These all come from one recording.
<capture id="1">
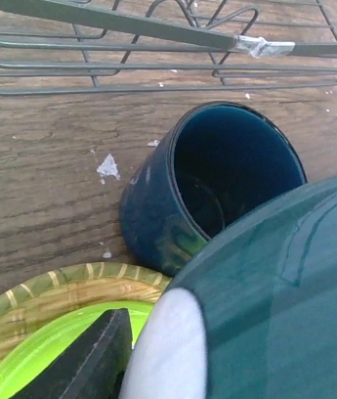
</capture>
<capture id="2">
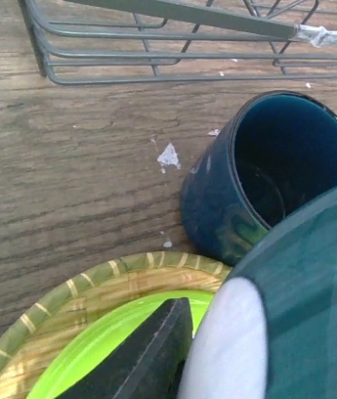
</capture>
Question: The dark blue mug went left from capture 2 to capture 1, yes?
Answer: yes

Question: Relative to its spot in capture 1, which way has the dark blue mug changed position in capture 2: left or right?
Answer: right

